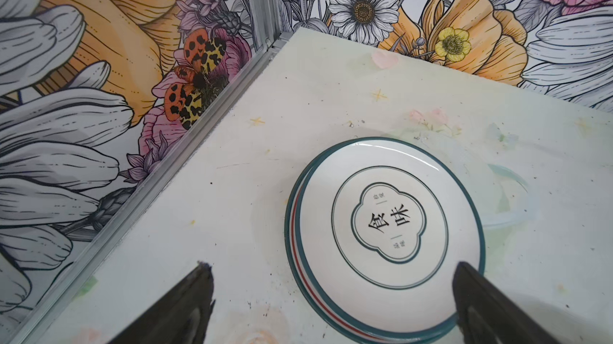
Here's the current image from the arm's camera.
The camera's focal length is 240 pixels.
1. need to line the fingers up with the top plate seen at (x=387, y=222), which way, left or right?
Right for the top plate seen at (x=387, y=222).
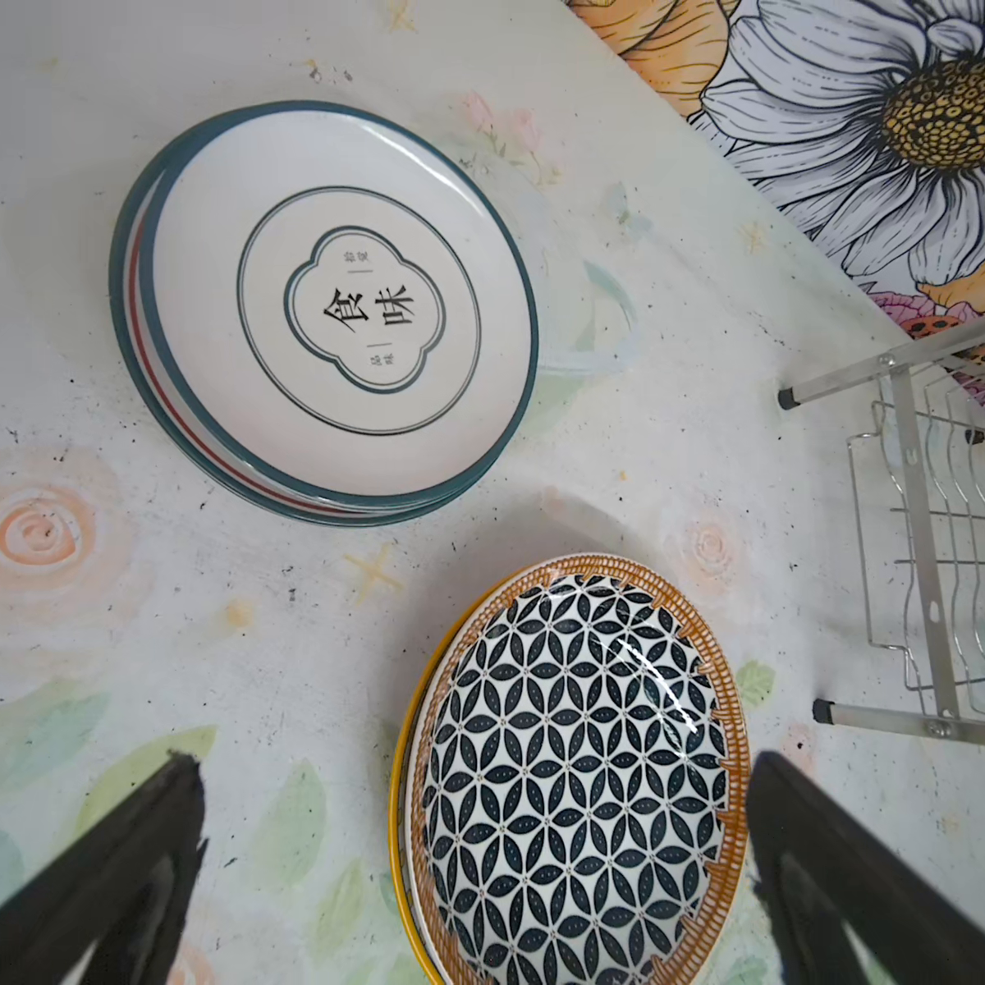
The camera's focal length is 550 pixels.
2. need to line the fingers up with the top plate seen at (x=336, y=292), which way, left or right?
Left for the top plate seen at (x=336, y=292).
